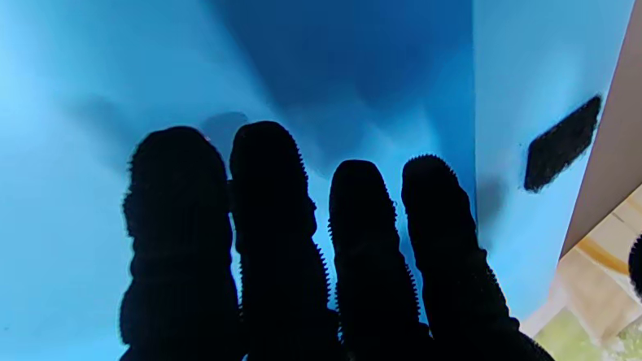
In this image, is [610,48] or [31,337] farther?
[31,337]

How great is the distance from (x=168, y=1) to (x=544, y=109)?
3.50 inches

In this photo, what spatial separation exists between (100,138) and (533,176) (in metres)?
0.113

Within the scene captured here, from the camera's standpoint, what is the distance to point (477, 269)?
0.340 feet

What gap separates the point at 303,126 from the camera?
14.3 centimetres

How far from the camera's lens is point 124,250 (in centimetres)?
14.7

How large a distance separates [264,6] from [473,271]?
0.082 m

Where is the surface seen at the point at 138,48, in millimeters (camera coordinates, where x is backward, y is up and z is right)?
(-107, 30, -40)

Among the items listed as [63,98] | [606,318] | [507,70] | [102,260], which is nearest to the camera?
[507,70]

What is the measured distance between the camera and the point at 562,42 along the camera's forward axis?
8.5 cm

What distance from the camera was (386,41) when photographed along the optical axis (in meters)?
0.133

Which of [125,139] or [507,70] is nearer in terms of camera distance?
[507,70]

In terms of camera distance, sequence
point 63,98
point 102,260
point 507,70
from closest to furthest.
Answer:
point 507,70
point 63,98
point 102,260

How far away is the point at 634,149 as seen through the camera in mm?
308

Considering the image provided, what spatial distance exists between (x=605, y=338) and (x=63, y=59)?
40.0 centimetres

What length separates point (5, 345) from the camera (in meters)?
0.153

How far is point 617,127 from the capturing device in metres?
0.268

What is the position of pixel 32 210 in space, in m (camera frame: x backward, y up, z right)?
(-0.125, -0.007, -0.071)

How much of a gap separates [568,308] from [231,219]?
14.33 inches

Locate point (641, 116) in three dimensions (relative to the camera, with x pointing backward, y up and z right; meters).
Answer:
(-0.273, 0.043, 0.220)

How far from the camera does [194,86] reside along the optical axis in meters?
0.119

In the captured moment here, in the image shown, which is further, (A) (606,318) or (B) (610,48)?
(A) (606,318)
